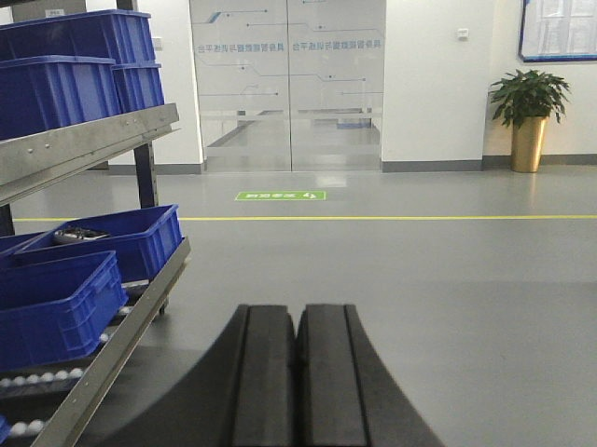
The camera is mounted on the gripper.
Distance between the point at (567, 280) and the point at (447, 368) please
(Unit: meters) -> That's roughly 0.989m.
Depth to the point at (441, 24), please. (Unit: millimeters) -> I'd say 4082mm.
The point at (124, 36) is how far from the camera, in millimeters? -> The depth is 1396mm.
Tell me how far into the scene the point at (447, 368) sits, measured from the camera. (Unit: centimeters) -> Approximately 157.1cm.
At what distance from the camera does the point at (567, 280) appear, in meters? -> 2.165m.
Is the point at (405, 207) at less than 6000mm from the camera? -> Yes
